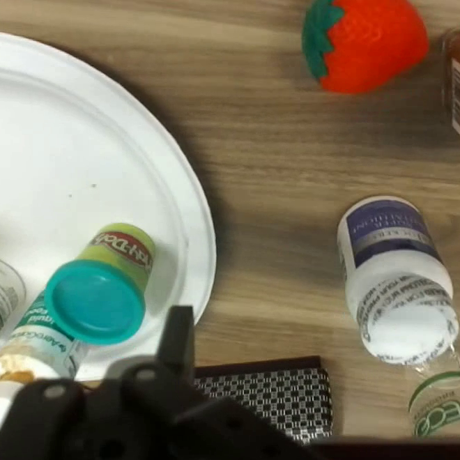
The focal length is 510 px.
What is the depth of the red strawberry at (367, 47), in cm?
20.2
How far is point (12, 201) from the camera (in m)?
0.29
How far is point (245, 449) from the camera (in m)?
0.09
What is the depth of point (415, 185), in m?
0.27
